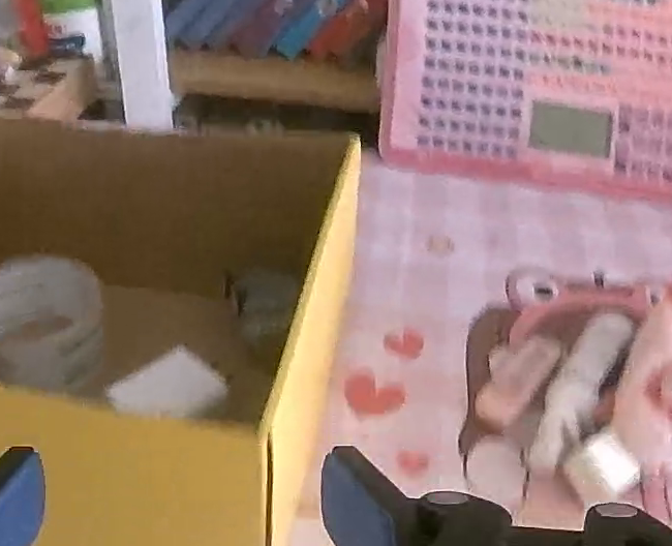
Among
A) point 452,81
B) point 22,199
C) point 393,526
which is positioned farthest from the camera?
point 452,81

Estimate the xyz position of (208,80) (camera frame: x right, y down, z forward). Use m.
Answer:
(-0.112, -0.175, 0.676)

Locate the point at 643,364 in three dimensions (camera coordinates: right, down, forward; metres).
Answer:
(0.156, 0.044, 0.363)

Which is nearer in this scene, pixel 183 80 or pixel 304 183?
pixel 304 183

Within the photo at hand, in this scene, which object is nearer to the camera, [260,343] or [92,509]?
[92,509]

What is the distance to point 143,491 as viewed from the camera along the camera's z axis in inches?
10.18

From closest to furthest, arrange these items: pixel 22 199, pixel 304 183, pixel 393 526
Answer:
pixel 393 526
pixel 304 183
pixel 22 199

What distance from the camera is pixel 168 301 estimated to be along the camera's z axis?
18.50 inches

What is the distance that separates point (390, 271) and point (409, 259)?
21mm

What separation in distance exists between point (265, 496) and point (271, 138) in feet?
0.70

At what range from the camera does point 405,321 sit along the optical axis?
1.546ft

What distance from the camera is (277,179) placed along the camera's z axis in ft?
1.36

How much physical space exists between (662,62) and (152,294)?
1.461 feet

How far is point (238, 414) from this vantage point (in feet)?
1.30

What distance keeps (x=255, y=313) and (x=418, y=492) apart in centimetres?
12.3

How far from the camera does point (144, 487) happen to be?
0.26 meters

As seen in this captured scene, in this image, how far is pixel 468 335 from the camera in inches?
18.24

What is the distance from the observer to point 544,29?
1.941ft

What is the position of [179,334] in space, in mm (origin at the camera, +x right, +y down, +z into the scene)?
(-92, 36, 446)

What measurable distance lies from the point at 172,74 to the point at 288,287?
35.0 cm

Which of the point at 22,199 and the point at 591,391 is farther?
the point at 22,199

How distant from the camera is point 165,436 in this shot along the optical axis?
9.36 inches

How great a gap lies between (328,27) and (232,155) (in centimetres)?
32.5
